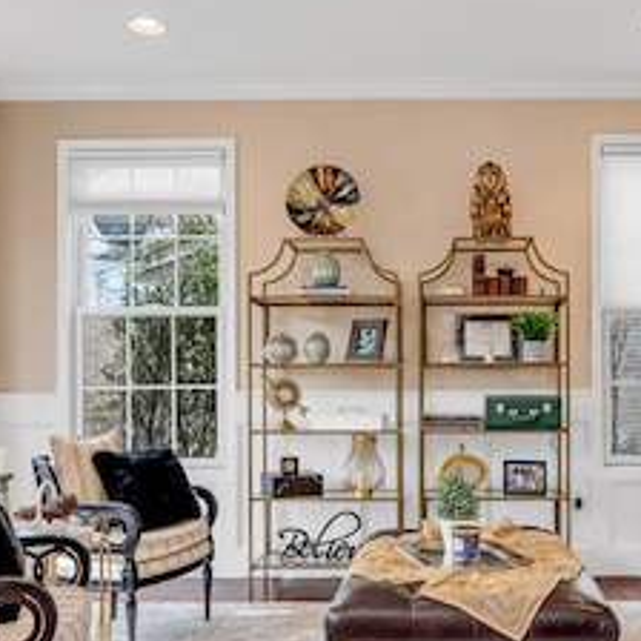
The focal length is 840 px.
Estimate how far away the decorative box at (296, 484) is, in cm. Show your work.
Endpoints: (261, 485), (323, 484)
True size ≈ 34.9 cm
Size in the image = √((323 − 261)² + (485 − 484)²) = 62 px
Depth = focal length × true size / size in the image = 840 × 34.9 / 62 = 472.8 cm
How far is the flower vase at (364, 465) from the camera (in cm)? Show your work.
Endpoints: (364, 431), (364, 499)
True size ≈ 38.9 cm
Size in the image = 499 − 431 = 68 px
Depth = focal length × true size / size in the image = 840 × 38.9 / 68 = 480.5 cm
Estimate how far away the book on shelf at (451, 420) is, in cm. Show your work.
Endpoints: (420, 420), (483, 422)
True size ≈ 35.4 cm
Size in the image = √((483 − 420)² + (422 − 420)²) = 63 px
Depth = focal length × true size / size in the image = 840 × 35.4 / 63 = 472.0 cm
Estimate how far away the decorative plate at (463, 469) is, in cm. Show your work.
Endpoints: (434, 469), (490, 469)
True size ≈ 31.5 cm
Size in the image = 490 − 434 = 56 px
Depth = focal length × true size / size in the image = 840 × 31.5 / 56 = 472.5 cm
